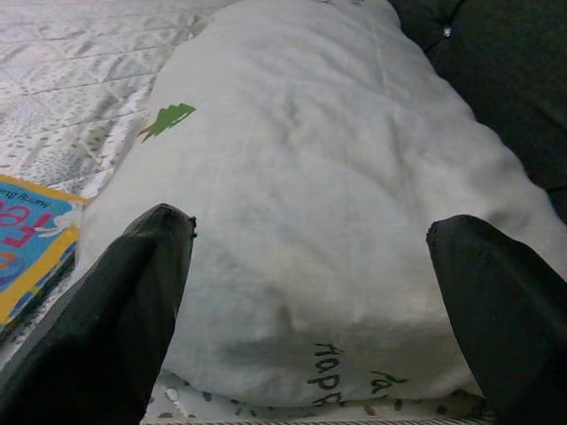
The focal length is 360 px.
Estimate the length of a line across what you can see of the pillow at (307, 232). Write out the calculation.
Actual span: about 31.3 cm
Edges: (168, 371), (453, 89)
Span in pixels = sqrt((453 - 168)^2 + (371 - 89)^2) = 401 px
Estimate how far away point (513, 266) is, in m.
0.071
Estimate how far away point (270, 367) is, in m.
0.225
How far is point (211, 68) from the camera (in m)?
0.308
